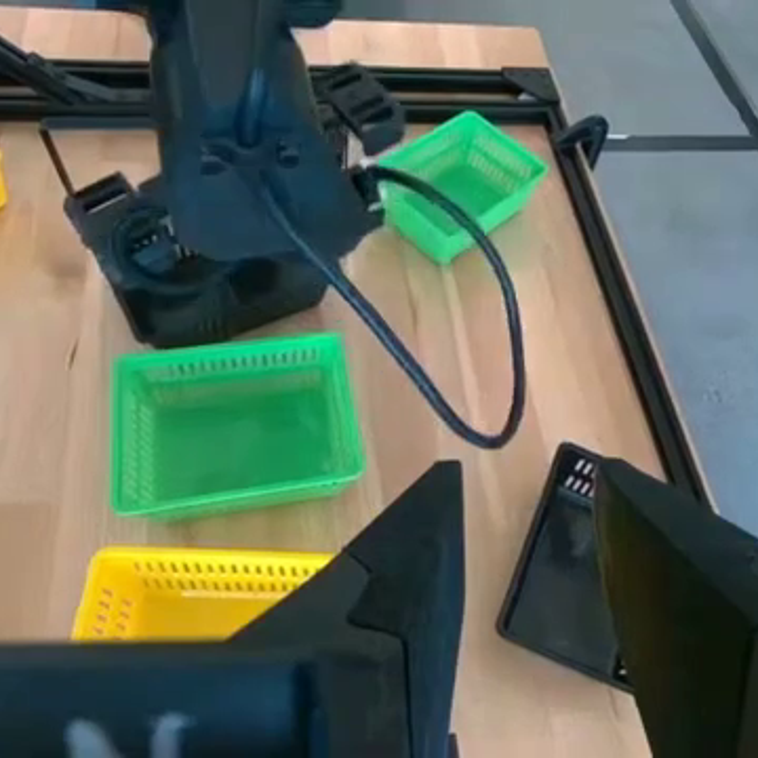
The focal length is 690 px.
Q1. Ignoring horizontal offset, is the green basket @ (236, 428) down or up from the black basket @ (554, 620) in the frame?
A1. up

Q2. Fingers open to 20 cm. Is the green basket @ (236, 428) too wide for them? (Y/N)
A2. N

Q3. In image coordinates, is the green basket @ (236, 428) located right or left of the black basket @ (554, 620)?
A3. left

